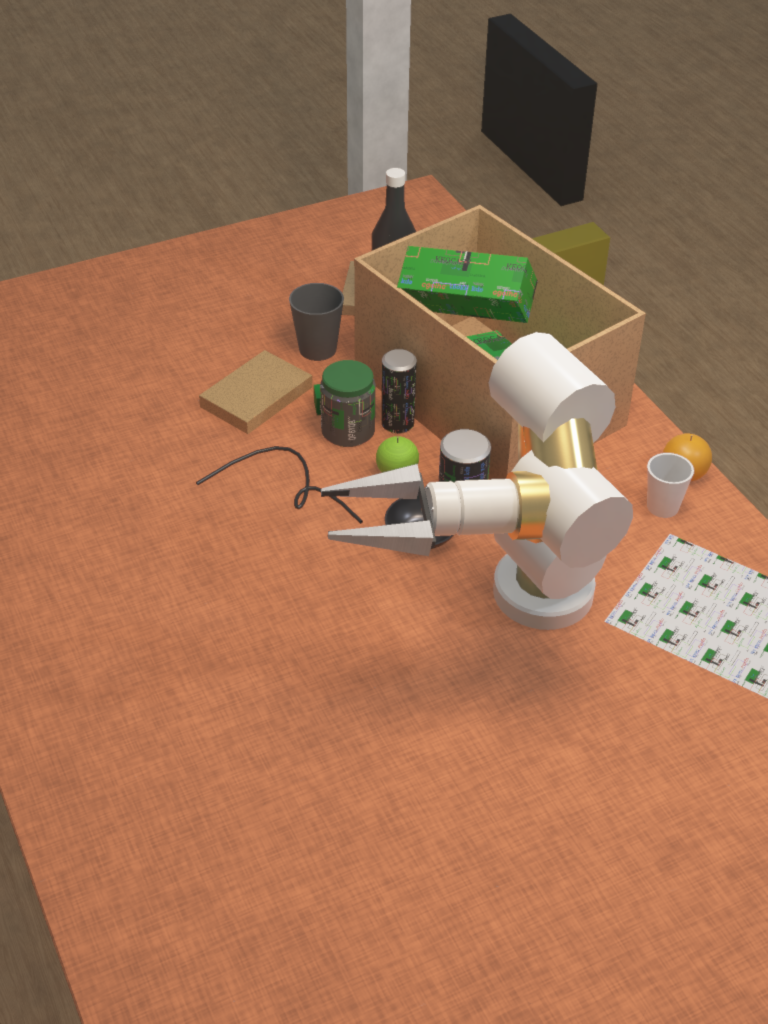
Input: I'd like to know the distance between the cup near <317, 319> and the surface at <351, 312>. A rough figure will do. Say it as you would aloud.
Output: seventeen centimetres
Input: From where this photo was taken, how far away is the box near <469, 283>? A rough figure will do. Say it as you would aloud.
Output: two hundred fourteen centimetres
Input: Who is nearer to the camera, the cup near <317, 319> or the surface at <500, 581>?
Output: the surface at <500, 581>
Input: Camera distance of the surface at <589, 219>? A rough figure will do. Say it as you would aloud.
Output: four hundred forty-seven centimetres
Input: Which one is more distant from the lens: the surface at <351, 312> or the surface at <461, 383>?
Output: the surface at <351, 312>
